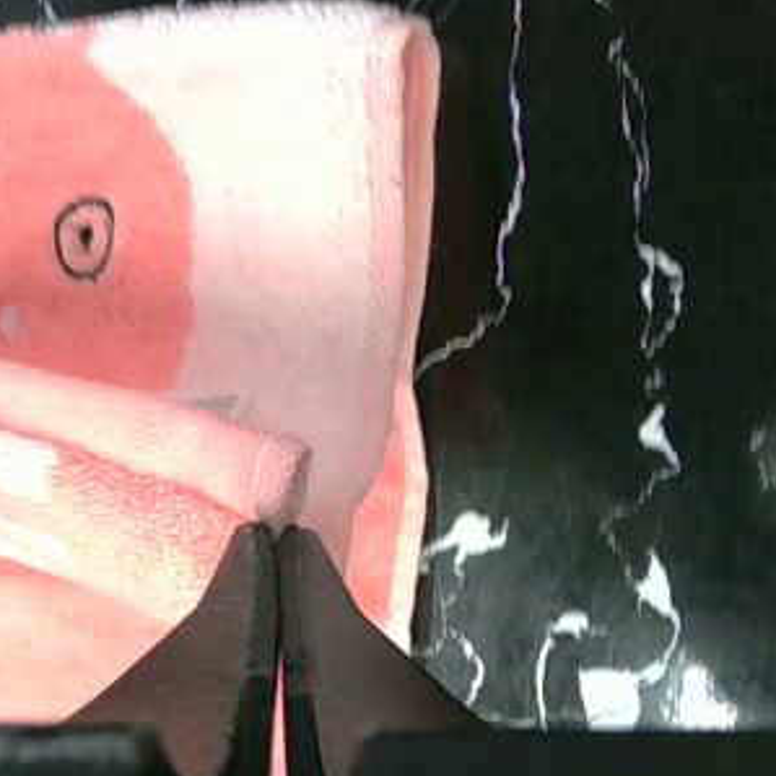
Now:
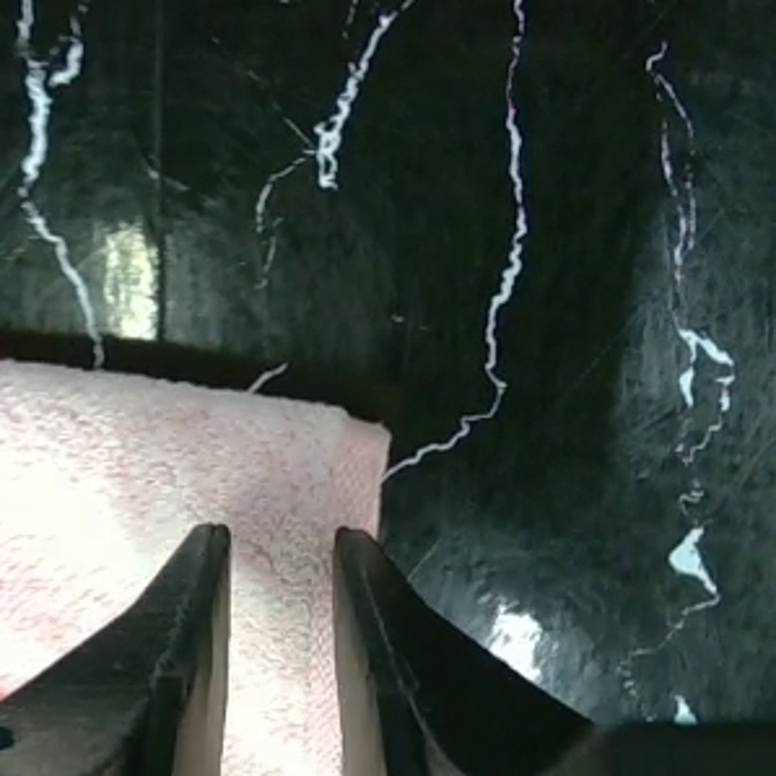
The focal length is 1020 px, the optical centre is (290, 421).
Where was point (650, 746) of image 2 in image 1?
on the gripper
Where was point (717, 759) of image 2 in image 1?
on the gripper
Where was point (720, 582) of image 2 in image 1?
[679, 454]
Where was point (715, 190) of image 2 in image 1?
[662, 143]
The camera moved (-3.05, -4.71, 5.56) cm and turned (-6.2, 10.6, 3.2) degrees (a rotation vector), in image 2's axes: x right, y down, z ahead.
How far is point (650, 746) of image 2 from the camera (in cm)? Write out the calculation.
Same point in image 1: it moves with the camera, so can't triangulate
Depth ≈ 3.9 cm
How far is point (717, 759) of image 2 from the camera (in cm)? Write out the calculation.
Same point in image 1: it moves with the camera, so can't triangulate
Depth ≈ 3.4 cm
